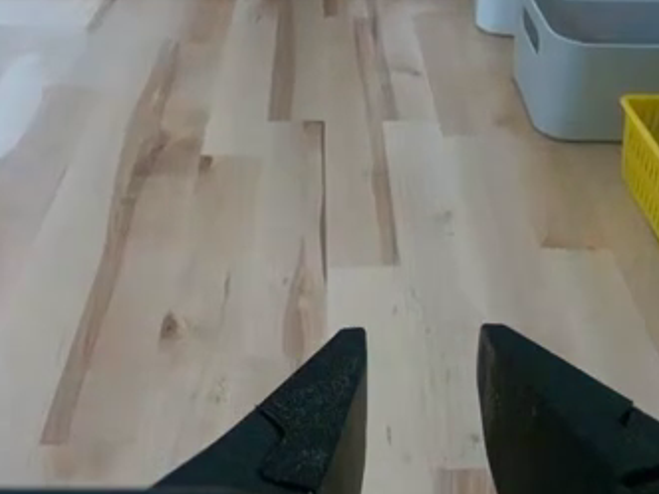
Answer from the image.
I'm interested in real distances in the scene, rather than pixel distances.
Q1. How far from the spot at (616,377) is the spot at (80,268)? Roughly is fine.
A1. It comes to 301mm.

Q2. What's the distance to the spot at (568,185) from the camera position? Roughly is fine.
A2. The spot at (568,185) sits about 433mm away.

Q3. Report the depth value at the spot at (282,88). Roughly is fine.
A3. Looks like 533mm.

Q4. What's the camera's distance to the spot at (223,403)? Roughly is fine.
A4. I'd say 315mm.

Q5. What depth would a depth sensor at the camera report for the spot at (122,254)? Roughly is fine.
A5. The camera is 390mm from the spot at (122,254).

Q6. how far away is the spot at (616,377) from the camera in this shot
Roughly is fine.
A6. Maybe 316mm.

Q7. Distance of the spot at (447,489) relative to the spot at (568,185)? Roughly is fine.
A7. I'd say 244mm.

